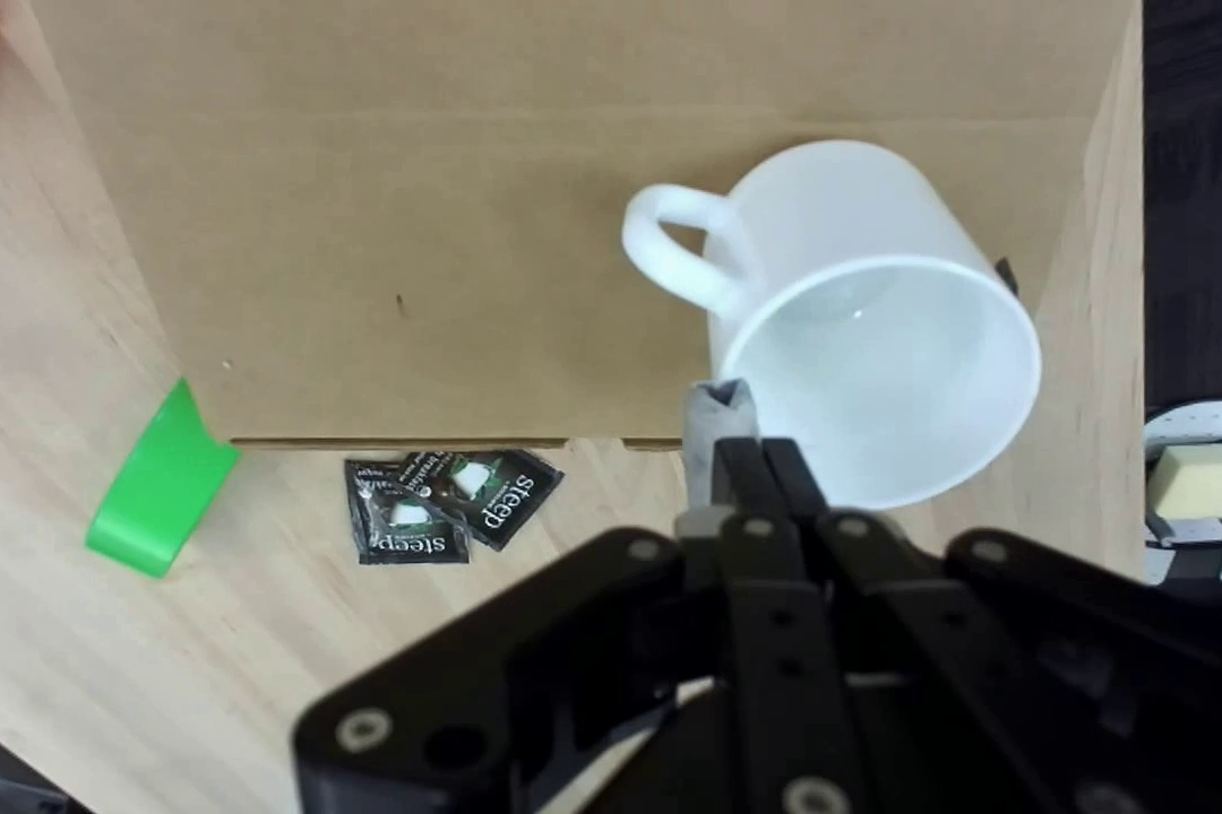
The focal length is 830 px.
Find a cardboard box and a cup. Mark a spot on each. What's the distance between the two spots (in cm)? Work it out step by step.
Cardboard box: at (376, 159), depth ≈ 26.7 cm
Cup: at (869, 326), depth ≈ 26.2 cm
Offset in the image plane ≈ 16.6 cm
Depth offset = 26.7 - 26.2 = 0.5 cm
Straight-line distance = √(offset in the image plane² + depth offset²) = √(16.6² + 0.5²) = 16.6 cm
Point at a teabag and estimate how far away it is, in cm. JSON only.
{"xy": [406, 533], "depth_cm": 47.7}
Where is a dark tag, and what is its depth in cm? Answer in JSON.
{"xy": [487, 487], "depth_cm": 45.3}
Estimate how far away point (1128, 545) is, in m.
0.470
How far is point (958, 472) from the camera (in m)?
0.219
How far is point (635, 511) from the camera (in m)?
0.469
